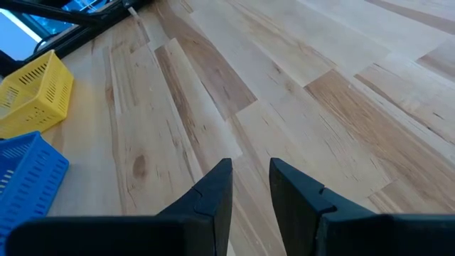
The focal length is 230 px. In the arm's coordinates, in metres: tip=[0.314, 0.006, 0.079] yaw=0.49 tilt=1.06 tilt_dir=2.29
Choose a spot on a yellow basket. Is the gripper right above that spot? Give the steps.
Yellow basket: at (27, 114)
Where the gripper would land: (290, 220)
Gap right in the picture ≈ -0.345 m
Gap up in the picture ≈ 0.168 m
Picture right, in the arm's axes = (cos(yaw), sin(yaw)) = (cos(0.49), sin(0.49)) = (0.882, 0.471)
Picture up, in the arm's axes = (-sin(yaw), cos(yaw)) = (-0.471, 0.882)
Move = gap right * picture right + gap up * picture up = -0.345 * (0.882, 0.471) + 0.168 * (-0.471, 0.882) = (-0.383, -0.014) m
New position = tip + move = (0.314, 0.006) + (-0.383, -0.014) = (-0.069, -0.008) m
Distance to move = sqrt((-0.383)^2 + (-0.014)^2) = 0.383 m
Lined up (within 0.02 m)? 0.383 >= 0.02, so no
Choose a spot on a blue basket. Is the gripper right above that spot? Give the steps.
Blue basket: at (33, 166)
Where the gripper would land: (290, 220)
Gap right in the picture ≈ -0.271 m
Gap up in the picture ≈ 0.074 m
Picture right, in the arm's axes = (cos(yaw), sin(yaw)) = (cos(0.49), sin(0.49)) = (0.882, 0.471)
Picture up, in the arm's axes = (-sin(yaw), cos(yaw)) = (-0.471, 0.882)
Move = gap right * picture right + gap up * picture up = -0.271 * (0.882, 0.471) + 0.074 * (-0.471, 0.882) = (-0.274, -0.062) m
New position = tip + move = (0.314, 0.006) + (-0.274, -0.062) = (0.040, -0.056) m
Distance to move = sqrt((-0.274)^2 + (-0.062)^2) = 0.281 m
Lined up (within 0.02 m)? 0.281 >= 0.02, so no
